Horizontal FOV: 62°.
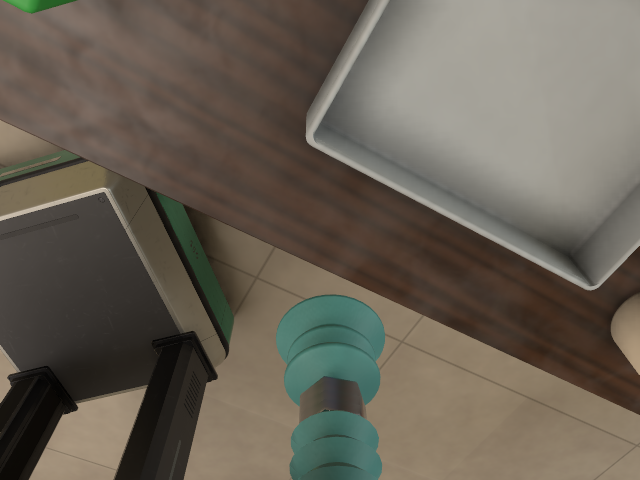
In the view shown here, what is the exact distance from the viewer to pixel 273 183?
42.6 cm

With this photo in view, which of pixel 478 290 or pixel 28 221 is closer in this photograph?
pixel 478 290

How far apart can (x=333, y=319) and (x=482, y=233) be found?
0.990ft

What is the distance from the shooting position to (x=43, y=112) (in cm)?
39.5

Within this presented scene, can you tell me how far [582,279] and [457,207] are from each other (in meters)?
0.118

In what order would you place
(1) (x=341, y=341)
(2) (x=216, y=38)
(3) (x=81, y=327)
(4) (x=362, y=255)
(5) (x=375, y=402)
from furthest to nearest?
(5) (x=375, y=402), (3) (x=81, y=327), (4) (x=362, y=255), (2) (x=216, y=38), (1) (x=341, y=341)

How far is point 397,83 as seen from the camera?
0.384 metres

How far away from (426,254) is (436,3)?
7.84 inches

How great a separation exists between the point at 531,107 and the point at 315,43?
164mm

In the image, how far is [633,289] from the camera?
48.1 cm

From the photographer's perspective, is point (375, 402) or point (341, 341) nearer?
point (341, 341)

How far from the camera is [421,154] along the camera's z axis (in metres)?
0.411

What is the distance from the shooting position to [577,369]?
1.733 ft

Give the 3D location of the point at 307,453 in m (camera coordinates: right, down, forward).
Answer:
(-0.002, 0.036, 0.090)

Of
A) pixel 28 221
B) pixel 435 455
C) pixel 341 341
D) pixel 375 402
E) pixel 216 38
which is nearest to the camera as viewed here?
pixel 341 341

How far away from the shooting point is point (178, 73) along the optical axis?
382mm

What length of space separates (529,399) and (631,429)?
14.66 inches

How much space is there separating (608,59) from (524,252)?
5.79 inches

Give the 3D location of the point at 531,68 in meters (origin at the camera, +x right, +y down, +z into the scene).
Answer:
(0.150, -0.121, 0.379)

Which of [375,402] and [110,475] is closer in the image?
[375,402]

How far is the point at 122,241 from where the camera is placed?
1036 millimetres

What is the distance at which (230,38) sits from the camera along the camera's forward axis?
371 mm

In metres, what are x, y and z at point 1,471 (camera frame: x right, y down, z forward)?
(-0.600, 0.436, 1.010)
